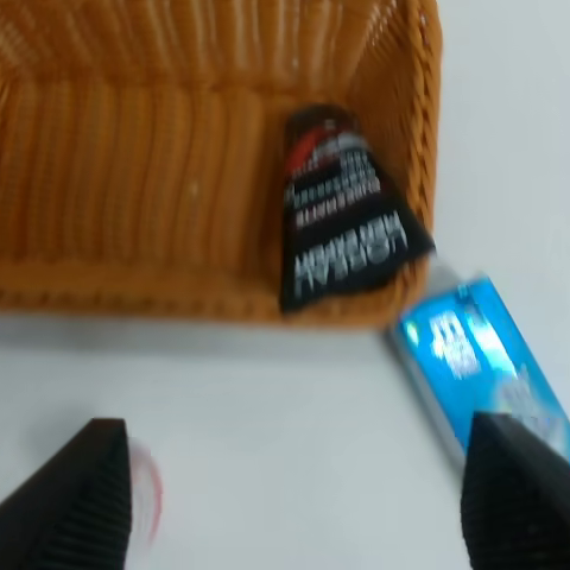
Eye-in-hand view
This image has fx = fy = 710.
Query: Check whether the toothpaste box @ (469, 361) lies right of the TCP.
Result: yep
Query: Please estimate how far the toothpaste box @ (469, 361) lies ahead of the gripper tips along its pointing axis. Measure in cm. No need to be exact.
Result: 23cm
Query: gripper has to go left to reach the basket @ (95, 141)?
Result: yep
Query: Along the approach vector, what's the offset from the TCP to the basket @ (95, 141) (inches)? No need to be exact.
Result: 14in
